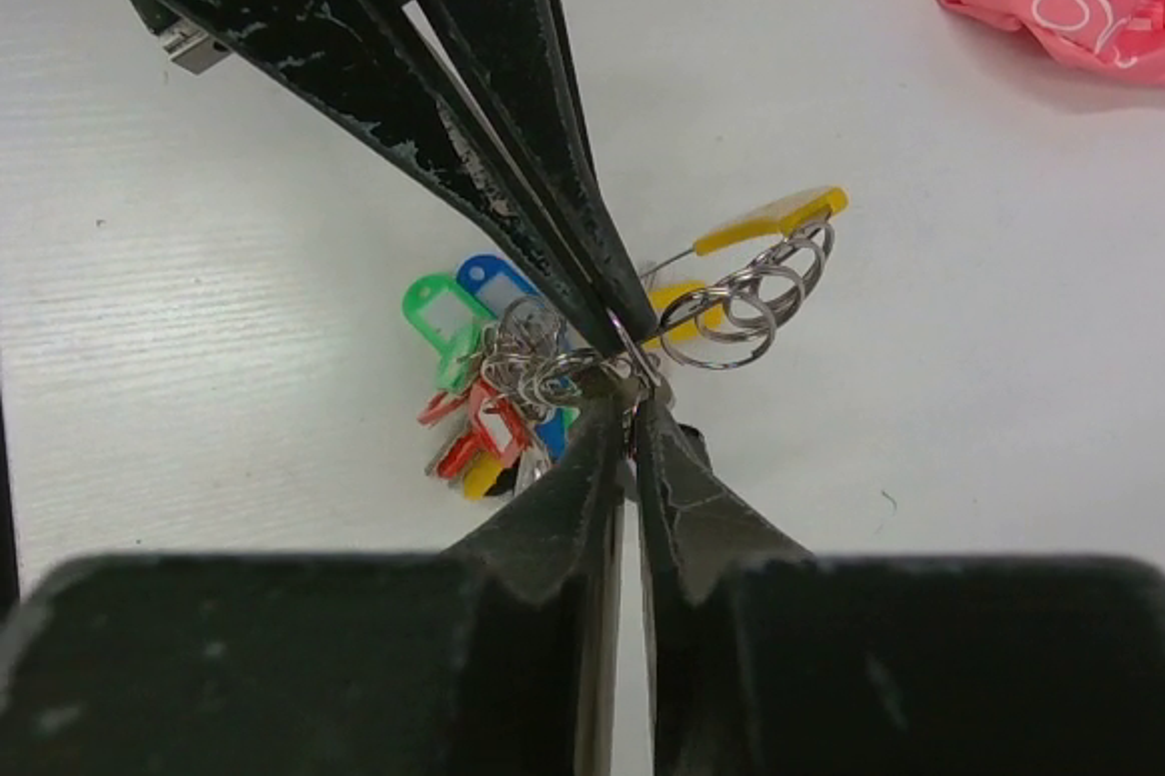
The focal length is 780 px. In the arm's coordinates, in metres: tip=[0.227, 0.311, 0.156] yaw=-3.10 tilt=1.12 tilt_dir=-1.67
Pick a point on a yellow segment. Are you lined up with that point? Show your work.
Yellow segment: at (483, 473)
Going straight down, the gripper lands at: (525, 454)
Error right in the image ~ -0.016 m
Error up in the image ~ -0.007 m
Image right, in the arm's axes = (cos(yaw), sin(yaw)) = (cos(-3.10), sin(-3.10)) = (-0.999, -0.042)
Image up, in the arm's axes = (-sin(yaw), cos(yaw)) = (0.042, -0.999)
Move = error right * image right + error up * image up = -0.016 * (-0.999, -0.042) + (-0.007) * (0.042, -0.999) = (0.016, 0.008) m
New position = tip + move = (0.227, 0.311) + (0.016, 0.008) = (0.243, 0.319) m
Length of the move = sqrt(0.016**2 + 0.008**2) = 0.018 m
Lined up (within 0.02 m)? 0.018 < 0.02, so yes
